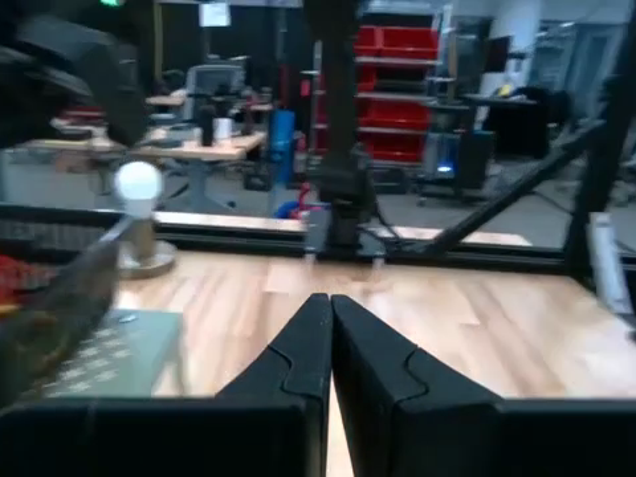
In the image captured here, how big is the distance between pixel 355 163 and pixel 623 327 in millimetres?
403

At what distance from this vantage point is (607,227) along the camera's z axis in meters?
0.652

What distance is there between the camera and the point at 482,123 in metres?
3.778

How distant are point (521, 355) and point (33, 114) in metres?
0.499

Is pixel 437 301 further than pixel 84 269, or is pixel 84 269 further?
pixel 437 301

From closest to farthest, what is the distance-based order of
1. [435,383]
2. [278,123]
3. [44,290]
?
[435,383], [44,290], [278,123]

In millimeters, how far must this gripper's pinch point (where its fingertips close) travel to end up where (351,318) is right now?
21

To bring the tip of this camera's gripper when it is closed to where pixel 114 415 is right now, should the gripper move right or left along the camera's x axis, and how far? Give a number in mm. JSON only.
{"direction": "left", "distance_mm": 20}

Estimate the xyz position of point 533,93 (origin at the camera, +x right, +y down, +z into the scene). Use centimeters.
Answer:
(179.3, -121.3, 368.7)

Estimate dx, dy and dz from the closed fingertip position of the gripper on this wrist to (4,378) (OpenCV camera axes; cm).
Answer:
(-11.1, 2.8, 2.9)

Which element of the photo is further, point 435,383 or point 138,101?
point 138,101

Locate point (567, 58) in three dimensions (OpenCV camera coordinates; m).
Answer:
(2.188, -1.578, 3.889)

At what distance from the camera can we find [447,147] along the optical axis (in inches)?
150.06

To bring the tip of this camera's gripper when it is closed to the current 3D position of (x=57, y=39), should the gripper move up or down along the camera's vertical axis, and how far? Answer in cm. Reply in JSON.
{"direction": "up", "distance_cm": 10.0}

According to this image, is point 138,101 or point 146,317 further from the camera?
point 146,317

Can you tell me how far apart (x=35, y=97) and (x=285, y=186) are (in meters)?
3.060

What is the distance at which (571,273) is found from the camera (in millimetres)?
697

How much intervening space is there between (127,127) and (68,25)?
0.146 feet

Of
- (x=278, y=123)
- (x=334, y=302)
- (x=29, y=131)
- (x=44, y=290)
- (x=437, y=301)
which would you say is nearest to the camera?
(x=334, y=302)

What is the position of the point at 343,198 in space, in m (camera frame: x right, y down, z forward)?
(0.038, -0.062, 0.663)

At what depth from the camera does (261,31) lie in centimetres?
397.1

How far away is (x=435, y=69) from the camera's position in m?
3.845

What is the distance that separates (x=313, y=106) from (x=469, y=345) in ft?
12.013

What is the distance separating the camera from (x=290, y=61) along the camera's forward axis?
12.766 ft

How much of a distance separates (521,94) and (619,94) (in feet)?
11.550

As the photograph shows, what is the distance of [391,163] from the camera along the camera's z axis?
12.867 feet

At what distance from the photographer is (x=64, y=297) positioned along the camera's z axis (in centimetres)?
16.5
